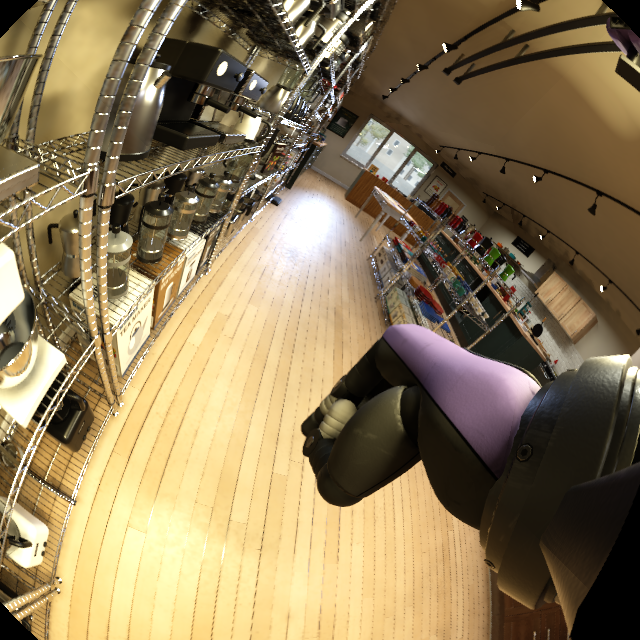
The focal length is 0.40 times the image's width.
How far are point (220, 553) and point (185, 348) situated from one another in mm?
948

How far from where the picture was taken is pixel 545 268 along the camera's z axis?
14.100 feet

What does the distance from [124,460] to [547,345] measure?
6420 mm

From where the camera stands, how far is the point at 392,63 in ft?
7.359

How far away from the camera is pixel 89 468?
55.1 cm

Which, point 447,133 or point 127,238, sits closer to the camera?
point 127,238

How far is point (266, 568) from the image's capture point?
651 mm

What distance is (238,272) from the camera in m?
1.767

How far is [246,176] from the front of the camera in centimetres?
115.9

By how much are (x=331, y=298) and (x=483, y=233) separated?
7716 mm

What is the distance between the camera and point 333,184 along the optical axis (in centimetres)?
646.5

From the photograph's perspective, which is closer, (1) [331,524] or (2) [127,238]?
(2) [127,238]

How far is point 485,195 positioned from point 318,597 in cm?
896.1

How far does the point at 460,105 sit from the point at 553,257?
4530 millimetres

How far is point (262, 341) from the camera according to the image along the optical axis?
1.473 metres

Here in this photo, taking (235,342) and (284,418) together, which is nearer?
(284,418)

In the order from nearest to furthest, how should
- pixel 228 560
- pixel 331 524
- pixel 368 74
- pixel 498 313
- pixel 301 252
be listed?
pixel 228 560, pixel 331 524, pixel 301 252, pixel 498 313, pixel 368 74

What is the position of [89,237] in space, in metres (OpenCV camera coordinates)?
(-0.388, -0.139, 0.293)

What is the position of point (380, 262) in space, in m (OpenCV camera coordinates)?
(0.747, -0.710, 3.057)

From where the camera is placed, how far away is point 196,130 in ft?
1.837

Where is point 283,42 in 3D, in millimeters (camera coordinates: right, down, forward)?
(-141, -1073, 565)

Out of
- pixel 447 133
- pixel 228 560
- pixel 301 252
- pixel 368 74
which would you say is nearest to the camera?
pixel 228 560

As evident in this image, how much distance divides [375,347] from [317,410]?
0.055m
